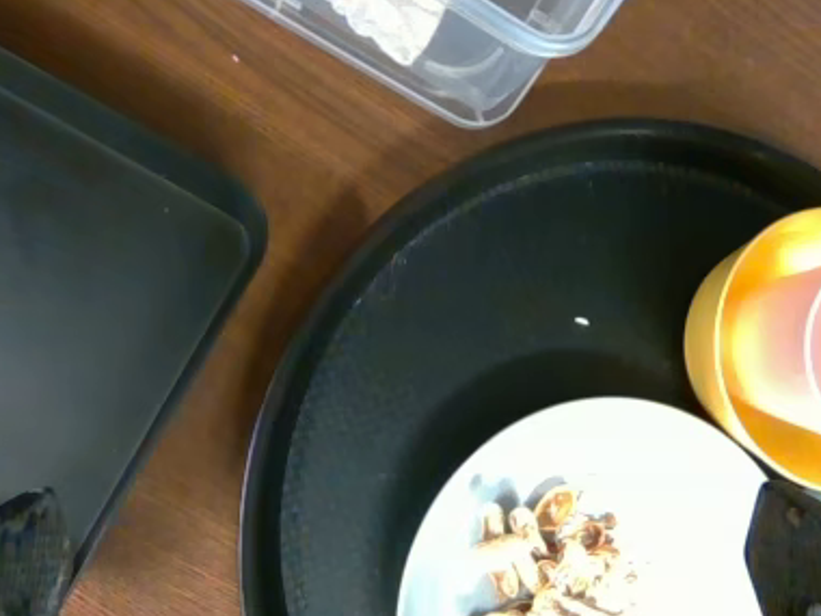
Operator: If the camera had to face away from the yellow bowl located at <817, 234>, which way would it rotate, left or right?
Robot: Left
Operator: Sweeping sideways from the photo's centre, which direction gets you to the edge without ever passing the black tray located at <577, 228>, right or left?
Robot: Left
